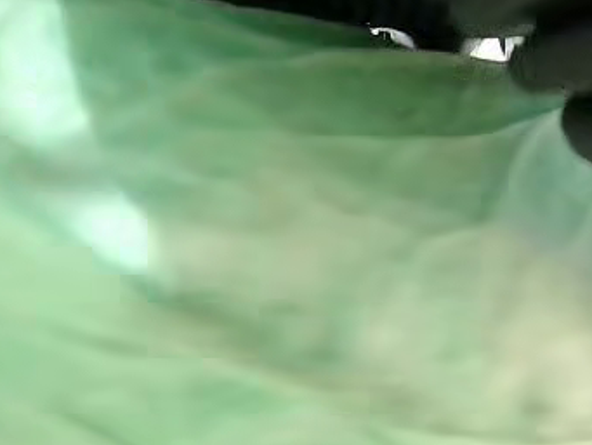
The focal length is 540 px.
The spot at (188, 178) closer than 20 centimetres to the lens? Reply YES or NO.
YES
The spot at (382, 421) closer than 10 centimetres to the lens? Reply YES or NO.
YES
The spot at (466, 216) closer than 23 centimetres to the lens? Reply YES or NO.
YES
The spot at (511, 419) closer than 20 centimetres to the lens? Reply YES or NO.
YES
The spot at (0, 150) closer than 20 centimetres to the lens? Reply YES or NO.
YES
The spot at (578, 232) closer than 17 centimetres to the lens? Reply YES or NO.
YES
